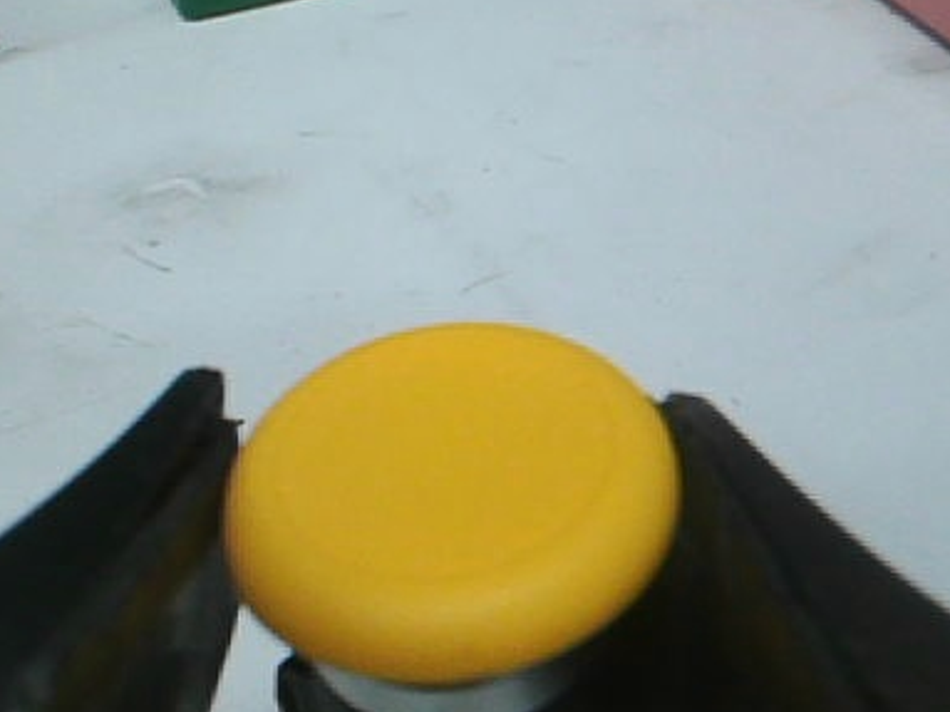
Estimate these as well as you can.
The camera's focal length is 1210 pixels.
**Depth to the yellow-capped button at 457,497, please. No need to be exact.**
roughly 10 centimeters

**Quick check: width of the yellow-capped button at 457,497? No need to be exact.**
roughly 4 centimeters

